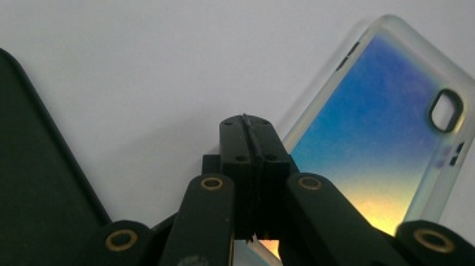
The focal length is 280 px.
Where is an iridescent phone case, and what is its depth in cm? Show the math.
Pixel: (367, 139)
Edges: (330, 79), (456, 175)
Size in the image = sqrt((456 - 330)^2 + (175 - 79)^2) = 158 px
Physical size ≈ 8.3 cm
Depth = focal length * physical size / size in the image = 280 * 8.3 / 158 = 14.7 cm
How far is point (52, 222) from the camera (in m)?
0.084
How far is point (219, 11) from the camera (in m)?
0.136
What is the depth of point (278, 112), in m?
0.128
